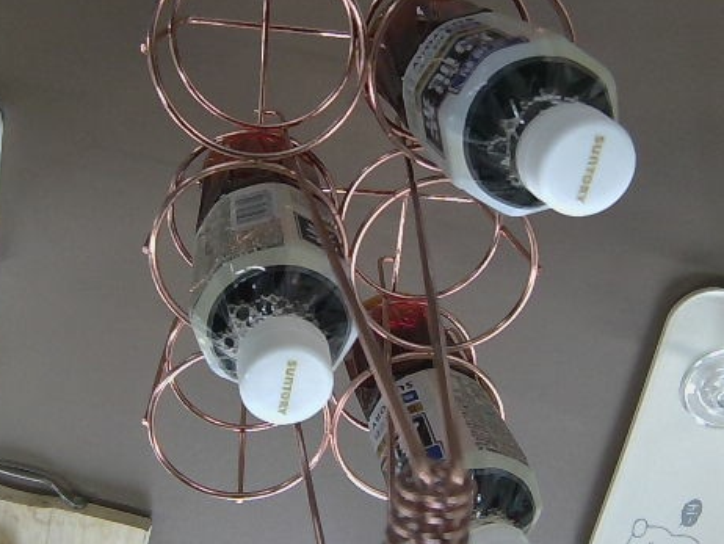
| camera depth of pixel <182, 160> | 54.1 centimeters |
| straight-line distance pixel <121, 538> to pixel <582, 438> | 40.9 centimeters |
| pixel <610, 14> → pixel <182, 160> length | 32.2 centimeters |
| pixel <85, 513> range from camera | 64.2 centimeters |
